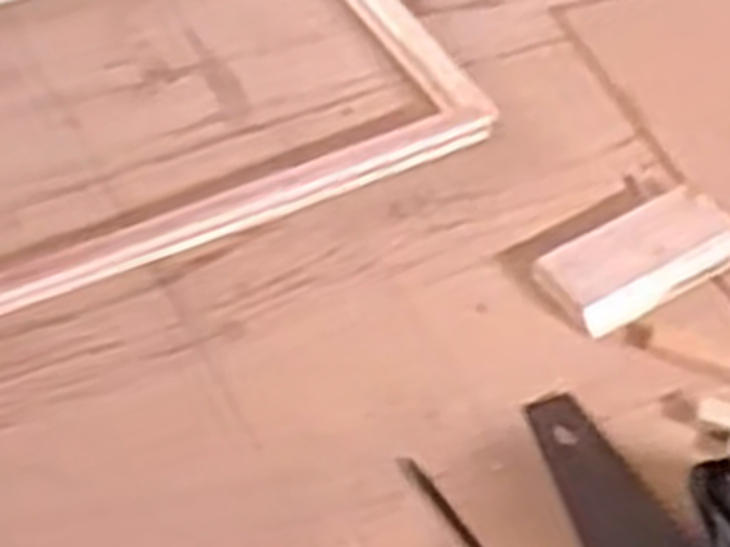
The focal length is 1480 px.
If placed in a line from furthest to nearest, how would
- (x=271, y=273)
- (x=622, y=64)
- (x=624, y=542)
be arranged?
(x=622, y=64)
(x=271, y=273)
(x=624, y=542)

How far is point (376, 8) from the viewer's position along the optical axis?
1.24 m

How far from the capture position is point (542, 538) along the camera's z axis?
94.1cm

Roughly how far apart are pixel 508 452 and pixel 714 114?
0.36m

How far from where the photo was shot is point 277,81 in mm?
1164

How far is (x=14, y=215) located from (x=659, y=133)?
50.4cm

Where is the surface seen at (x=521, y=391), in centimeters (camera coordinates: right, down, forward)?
(10.6, 8.0, 100.8)

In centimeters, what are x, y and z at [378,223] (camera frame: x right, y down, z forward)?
(0.9, -3.7, 109.1)

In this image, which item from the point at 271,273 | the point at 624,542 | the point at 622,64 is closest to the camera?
the point at 624,542

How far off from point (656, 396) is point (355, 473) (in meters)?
0.21

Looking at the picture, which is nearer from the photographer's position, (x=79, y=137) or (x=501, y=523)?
(x=501, y=523)

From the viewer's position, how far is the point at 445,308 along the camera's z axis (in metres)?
1.05

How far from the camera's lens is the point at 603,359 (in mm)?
1025

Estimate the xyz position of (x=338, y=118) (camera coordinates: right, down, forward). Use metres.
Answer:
(-0.020, -0.120, 1.151)

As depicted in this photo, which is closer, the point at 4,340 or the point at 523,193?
the point at 4,340

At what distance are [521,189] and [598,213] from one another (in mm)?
59

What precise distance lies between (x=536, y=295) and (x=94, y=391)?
1.045 feet

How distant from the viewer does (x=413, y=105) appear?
116.3 cm

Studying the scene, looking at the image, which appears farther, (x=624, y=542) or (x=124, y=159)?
(x=124, y=159)

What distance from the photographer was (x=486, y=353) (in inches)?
40.39

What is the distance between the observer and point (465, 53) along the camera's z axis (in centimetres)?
123.2

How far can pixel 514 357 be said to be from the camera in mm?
1024

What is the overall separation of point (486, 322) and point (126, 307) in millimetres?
252
